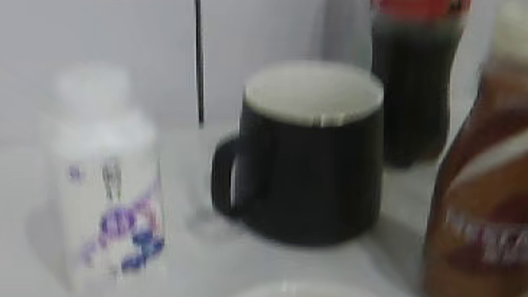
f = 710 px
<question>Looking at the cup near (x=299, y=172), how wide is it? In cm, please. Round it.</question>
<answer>10 cm</answer>
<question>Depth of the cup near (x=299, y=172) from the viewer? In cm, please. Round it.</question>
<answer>40 cm</answer>
